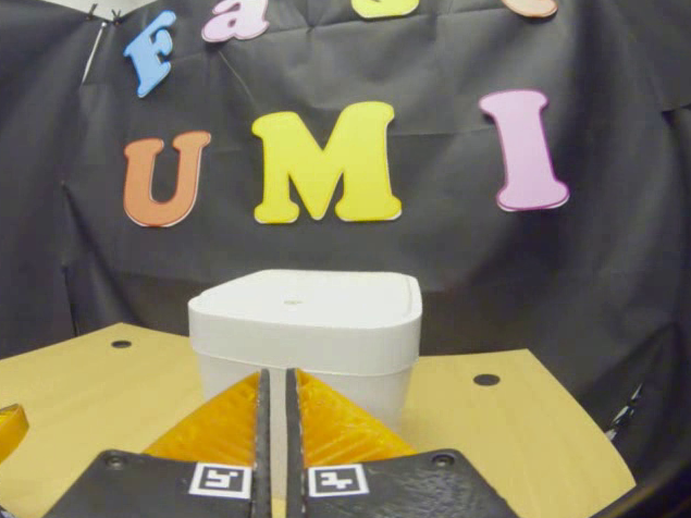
Of the surface at <474, 282> and the garbage bin seen at <306, 338>, nearest the camera position is the garbage bin seen at <306, 338>.
The surface at <474, 161> lies at roughly 0.687 metres from the camera.
The segment joining the garbage bin seen at <306, 338> and the surface at <57, 106> has a length of 1.211 metres.
